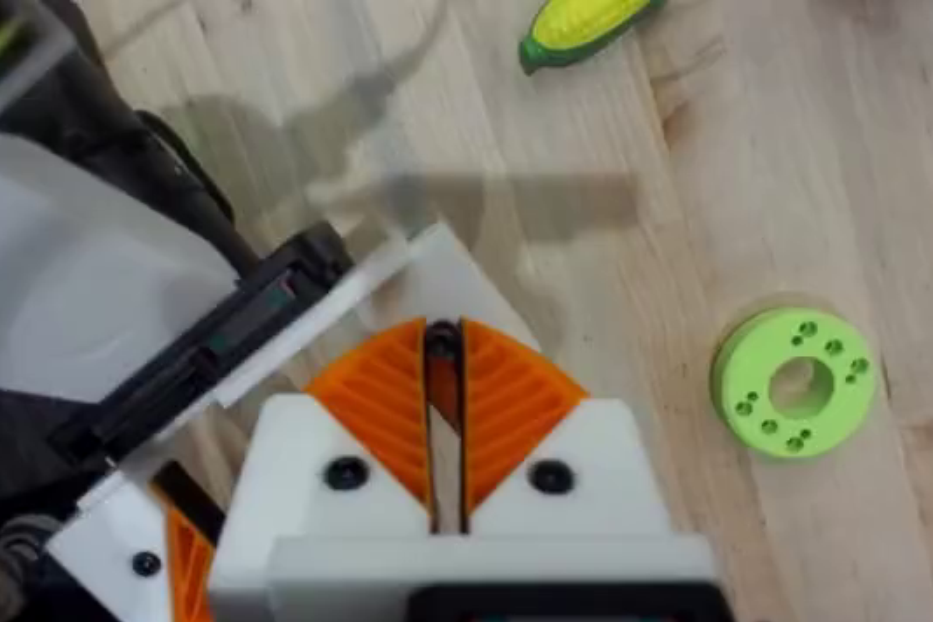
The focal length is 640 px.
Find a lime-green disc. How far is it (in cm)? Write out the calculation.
Pixel: (794, 339)
Edge pixels: (711, 382), (874, 382)
Size in the image = 874 − 711 = 163 px
Real size ≈ 9.0 cm
Distance = focal length × real size ÷ size in the image = 640 × 9.0 ÷ 163 = 35.3 cm
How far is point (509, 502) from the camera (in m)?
0.13
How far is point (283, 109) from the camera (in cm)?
36.3
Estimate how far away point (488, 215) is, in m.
0.37
